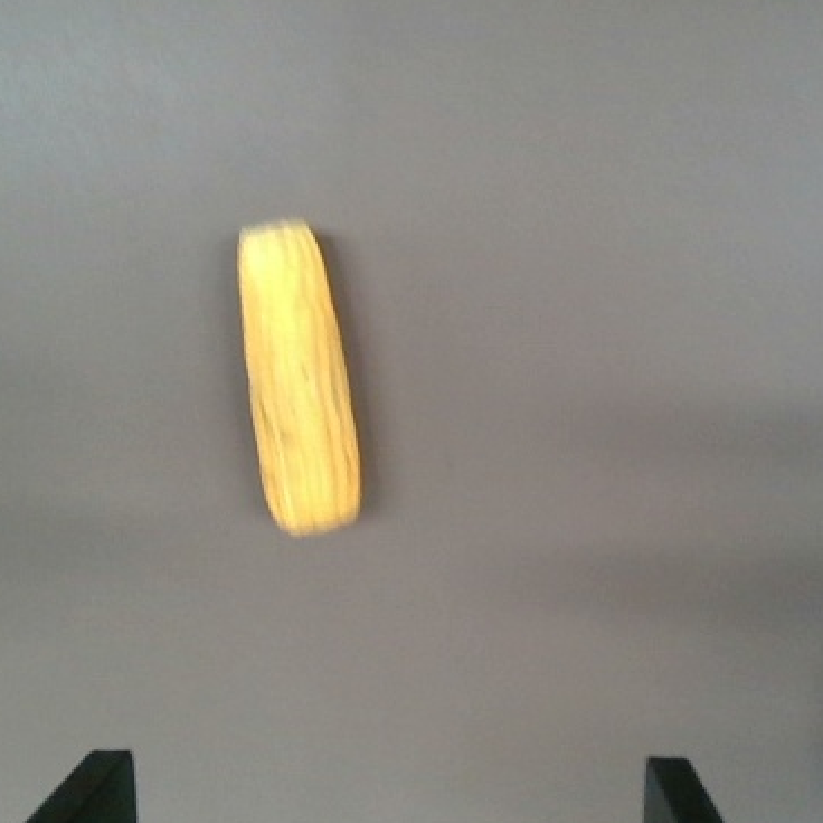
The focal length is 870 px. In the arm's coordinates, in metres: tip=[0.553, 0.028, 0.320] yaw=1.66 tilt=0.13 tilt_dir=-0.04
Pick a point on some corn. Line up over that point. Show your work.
Corn: pixel (303, 414)
Where the gripper would land: (439, 428)
Error right in the picture ≈ -0.066 m
Error up in the picture ≈ 0.016 m
Picture right, in the arm's axes = (cos(yaw), sin(yaw)) = (cos(1.66), sin(1.66)) = (-0.089, 0.996)
Picture up, in the arm's axes = (-sin(yaw), cos(yaw)) = (-0.996, -0.089)
Move = error right · picture right + error up · picture up = -0.066 · (-0.089, 0.996) + 0.016 · (-0.996, -0.089) = (-0.010, -0.067) m
New position = tip + move = (0.553, 0.028) + (-0.010, -0.067) = (0.543, -0.039) m
Distance to move = √((-0.010)² + (-0.067)²) = 0.068 m
Lined up before moving (within 0.02 m)? 0.068 ≥ 0.02, so no
